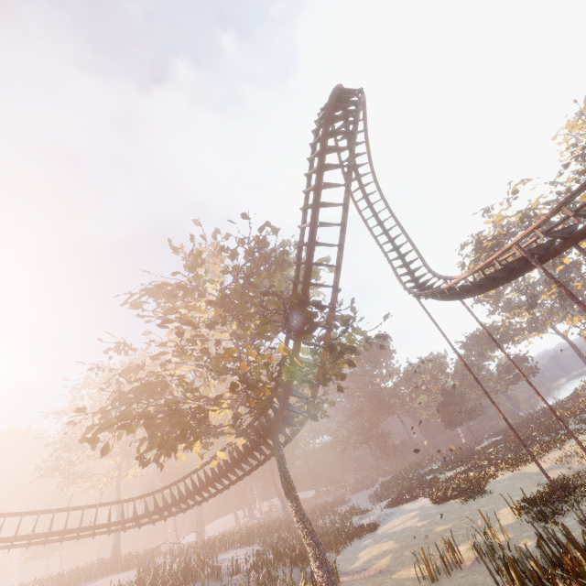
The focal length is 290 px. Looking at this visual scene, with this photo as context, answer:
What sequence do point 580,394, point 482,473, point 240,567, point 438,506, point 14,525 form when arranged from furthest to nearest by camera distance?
point 14,525 → point 580,394 → point 482,473 → point 438,506 → point 240,567

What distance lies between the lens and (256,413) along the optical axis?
13.9 m

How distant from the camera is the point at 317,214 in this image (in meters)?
12.8

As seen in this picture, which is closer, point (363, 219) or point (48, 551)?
point (363, 219)

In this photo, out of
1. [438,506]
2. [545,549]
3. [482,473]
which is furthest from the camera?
[482,473]

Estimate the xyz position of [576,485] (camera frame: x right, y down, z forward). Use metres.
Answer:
(13.22, 8.99, 13.67)

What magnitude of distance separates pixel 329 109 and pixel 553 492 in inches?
824

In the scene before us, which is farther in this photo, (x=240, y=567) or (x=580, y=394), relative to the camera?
(x=580, y=394)

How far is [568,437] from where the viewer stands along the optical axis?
78.1 feet

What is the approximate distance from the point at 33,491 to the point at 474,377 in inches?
3133

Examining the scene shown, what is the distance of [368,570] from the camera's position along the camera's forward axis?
15.0 meters

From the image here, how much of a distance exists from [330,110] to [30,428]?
87524 millimetres

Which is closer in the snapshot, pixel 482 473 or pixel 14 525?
pixel 482 473

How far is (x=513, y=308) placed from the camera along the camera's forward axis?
54938 mm

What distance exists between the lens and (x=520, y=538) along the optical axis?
11.9m

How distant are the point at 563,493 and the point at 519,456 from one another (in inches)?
499

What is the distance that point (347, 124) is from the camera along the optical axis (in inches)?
777

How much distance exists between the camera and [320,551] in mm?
13164

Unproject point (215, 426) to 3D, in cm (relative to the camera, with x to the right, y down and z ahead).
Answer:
(-355, 611, 1343)

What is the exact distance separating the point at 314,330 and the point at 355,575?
42.3 feet

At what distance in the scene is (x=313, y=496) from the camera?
75.1m

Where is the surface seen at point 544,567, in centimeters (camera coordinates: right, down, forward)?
(778, 849, 907)

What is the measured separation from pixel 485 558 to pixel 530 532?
2190 mm
